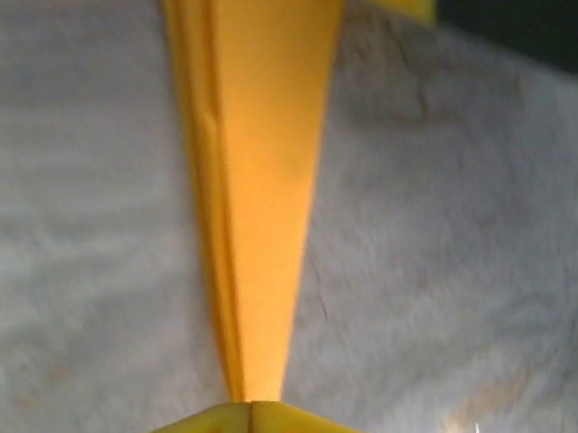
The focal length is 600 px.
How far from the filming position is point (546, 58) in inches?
4.80

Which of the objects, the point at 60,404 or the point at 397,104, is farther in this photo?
the point at 397,104

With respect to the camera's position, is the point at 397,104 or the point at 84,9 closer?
the point at 84,9

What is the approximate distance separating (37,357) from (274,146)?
2.85 inches

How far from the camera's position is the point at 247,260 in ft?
0.469

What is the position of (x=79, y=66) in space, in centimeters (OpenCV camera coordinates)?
(-4.2, -3.0, 11.7)

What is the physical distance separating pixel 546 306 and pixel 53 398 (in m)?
0.196

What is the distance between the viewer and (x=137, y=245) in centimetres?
12.9

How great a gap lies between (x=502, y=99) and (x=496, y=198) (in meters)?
0.034

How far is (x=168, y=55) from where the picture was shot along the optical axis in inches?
5.09

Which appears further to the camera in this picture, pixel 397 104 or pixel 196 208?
pixel 397 104

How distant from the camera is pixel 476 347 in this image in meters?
0.217

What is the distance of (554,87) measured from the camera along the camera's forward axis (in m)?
0.233

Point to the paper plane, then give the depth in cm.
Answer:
(256, 149), 14.3 cm

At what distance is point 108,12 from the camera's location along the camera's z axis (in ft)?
0.394

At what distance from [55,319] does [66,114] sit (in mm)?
42

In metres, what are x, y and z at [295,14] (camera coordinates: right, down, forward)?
(0.002, -0.050, 0.149)

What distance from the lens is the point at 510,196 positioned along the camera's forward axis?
0.221 m
